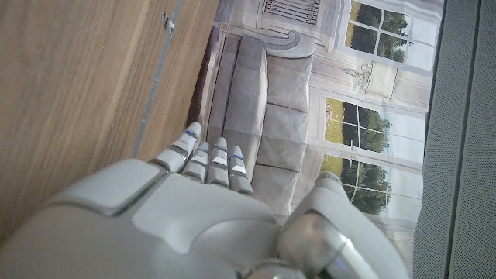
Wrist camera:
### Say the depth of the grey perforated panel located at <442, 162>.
about 120.7cm

